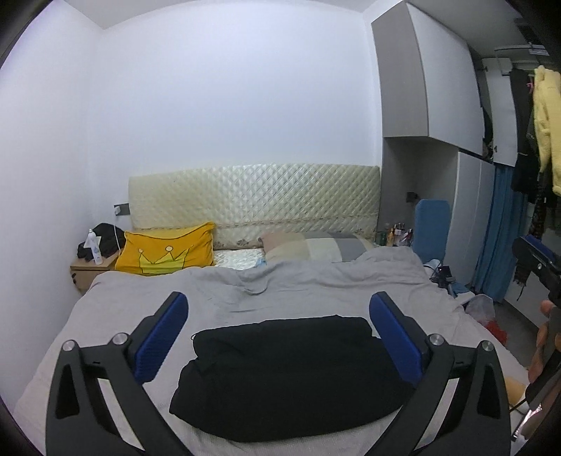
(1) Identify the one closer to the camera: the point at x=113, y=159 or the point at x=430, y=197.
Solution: point at x=113, y=159
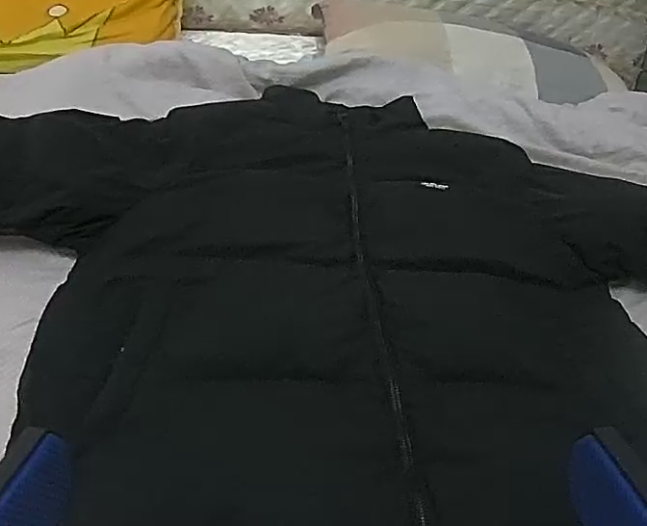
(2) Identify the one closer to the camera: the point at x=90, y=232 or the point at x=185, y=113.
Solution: point at x=90, y=232
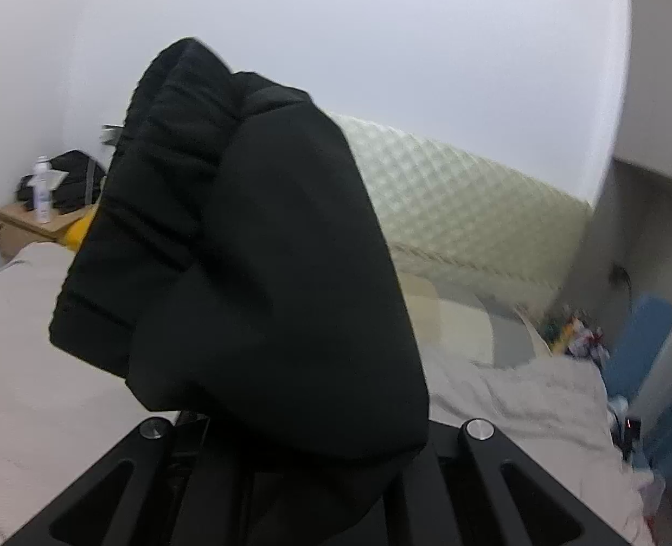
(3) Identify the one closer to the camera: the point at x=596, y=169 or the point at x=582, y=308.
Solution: point at x=596, y=169
